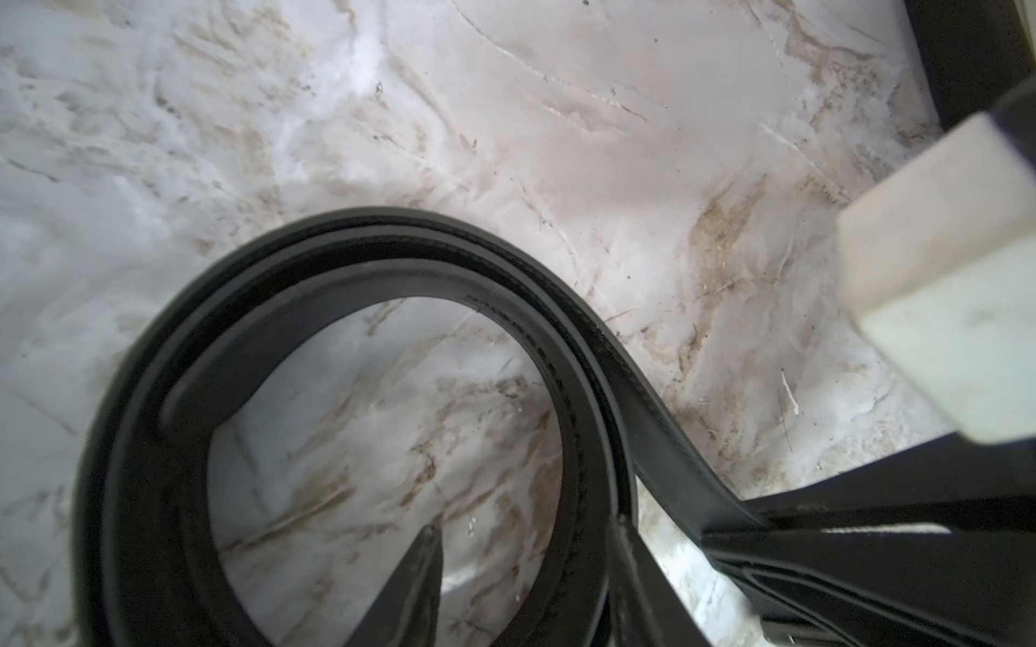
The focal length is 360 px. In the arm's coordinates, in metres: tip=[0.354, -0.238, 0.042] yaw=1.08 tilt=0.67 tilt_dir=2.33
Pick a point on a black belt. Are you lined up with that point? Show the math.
Black belt: pixel (583, 358)
Where the gripper would land, going straight down: (492, 513)
Offset right in the picture ~ 0.020 m
Offset up in the picture ~ 0.045 m
Picture right, in the arm's axes = (cos(yaw), sin(yaw)) = (cos(1.08), sin(1.08)) = (0.471, 0.882)
Picture up, in the arm's axes = (-sin(yaw), cos(yaw)) = (-0.882, 0.471)
Move = offset right * picture right + offset up * picture up = 0.020 * (0.471, 0.882) + 0.045 * (-0.882, 0.471) = (-0.030, 0.039) m
Target = tip + move = (0.354, -0.238) + (-0.030, 0.039) = (0.324, -0.199) m
Distance to move = sqrt((-0.030)**2 + 0.039**2) = 0.049 m
Lined up (within 0.02 m)? 0.049 >= 0.02, so no
